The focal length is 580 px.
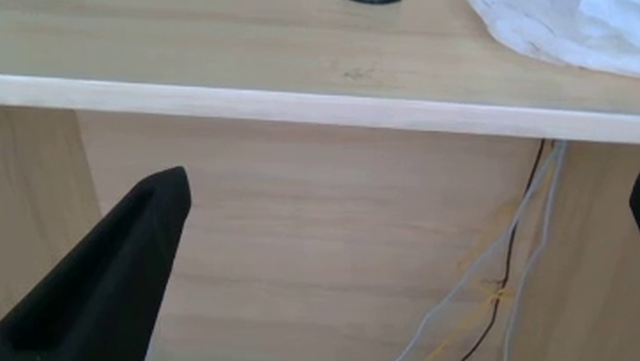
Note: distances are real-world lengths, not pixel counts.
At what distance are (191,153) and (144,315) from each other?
2.668ft

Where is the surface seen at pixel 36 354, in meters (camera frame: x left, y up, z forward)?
(0.038, -0.024, 0.081)

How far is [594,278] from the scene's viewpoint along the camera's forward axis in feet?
2.368

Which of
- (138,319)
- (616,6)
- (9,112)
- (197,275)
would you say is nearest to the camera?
(138,319)

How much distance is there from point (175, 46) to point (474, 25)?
0.218m

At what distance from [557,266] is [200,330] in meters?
0.688

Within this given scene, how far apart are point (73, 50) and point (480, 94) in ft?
0.839

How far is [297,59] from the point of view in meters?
0.382

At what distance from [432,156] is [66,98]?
0.605 m

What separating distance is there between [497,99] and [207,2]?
0.250 m

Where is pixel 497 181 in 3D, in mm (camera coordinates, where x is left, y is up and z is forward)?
(-274, -3, 882)

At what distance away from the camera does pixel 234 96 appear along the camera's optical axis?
0.344 meters

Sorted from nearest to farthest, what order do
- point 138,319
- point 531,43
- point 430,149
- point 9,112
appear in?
point 138,319 → point 531,43 → point 9,112 → point 430,149

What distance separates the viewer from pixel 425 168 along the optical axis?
88.3cm

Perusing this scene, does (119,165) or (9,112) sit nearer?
(9,112)

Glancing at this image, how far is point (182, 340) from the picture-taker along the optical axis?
1178mm

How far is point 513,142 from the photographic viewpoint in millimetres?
843

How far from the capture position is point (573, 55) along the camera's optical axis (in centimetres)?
36.3

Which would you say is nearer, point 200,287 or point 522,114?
point 522,114

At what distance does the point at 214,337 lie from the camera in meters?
1.162

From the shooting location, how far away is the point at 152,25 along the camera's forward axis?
42.5 centimetres

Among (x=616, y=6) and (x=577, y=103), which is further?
(x=577, y=103)

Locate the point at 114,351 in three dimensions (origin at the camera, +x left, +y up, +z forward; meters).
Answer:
(0.033, -0.027, 0.093)
